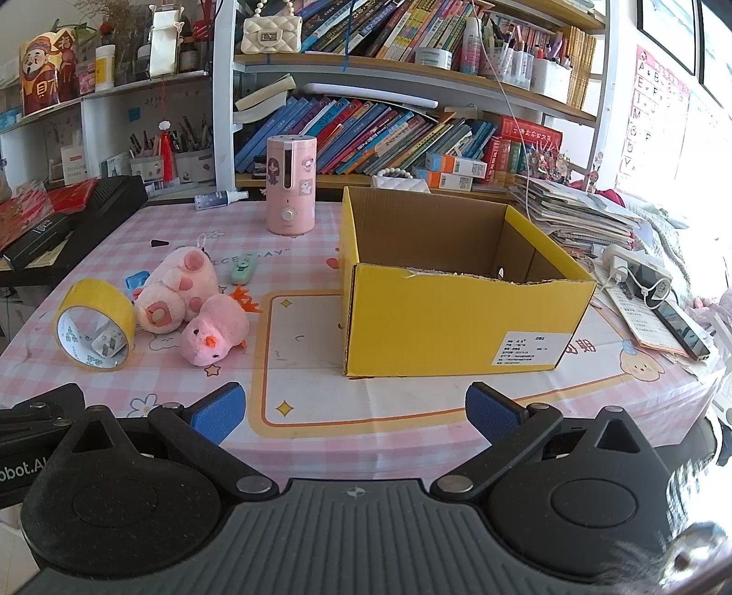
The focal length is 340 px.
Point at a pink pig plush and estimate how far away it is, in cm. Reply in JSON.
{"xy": [176, 288], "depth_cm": 32.2}
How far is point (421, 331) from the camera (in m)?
0.286
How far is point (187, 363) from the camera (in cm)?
30.9
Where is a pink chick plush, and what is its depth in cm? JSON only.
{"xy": [214, 334], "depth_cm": 29.5}
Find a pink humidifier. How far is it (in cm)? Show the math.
Position in the image: (292, 182)
Edges: (266, 184), (315, 186)
Span in pixels = sqrt((315 - 266)**2 + (186 - 184)**2) = 49 px
True span ~ 8.0 cm
Distance = focal length * true span / span in pixels = 340 * 8.0 / 49 = 55.5 cm
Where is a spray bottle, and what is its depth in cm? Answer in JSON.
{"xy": [220, 198], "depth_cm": 66.3}
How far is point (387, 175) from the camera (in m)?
0.767
